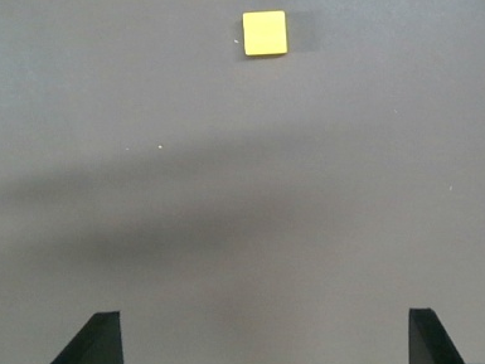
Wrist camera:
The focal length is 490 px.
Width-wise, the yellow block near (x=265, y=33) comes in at 0.055 metres.
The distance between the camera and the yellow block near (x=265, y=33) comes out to 0.582 metres.
